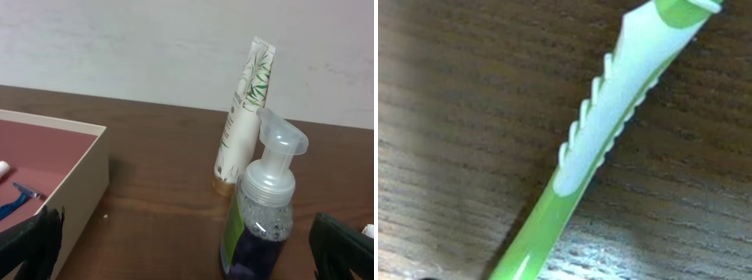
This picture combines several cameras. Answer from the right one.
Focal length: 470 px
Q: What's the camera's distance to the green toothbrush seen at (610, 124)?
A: 8.9 cm.
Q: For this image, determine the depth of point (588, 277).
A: 10.6 cm.
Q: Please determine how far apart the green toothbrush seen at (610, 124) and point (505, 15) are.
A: 2.9 cm.
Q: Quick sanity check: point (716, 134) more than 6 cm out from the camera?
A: Yep.
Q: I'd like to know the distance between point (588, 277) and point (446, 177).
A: 3.8 cm.
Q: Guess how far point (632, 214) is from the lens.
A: 9.9 cm.
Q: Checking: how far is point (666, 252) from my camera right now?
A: 10.0 cm.
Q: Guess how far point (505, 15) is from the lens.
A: 9.2 cm.
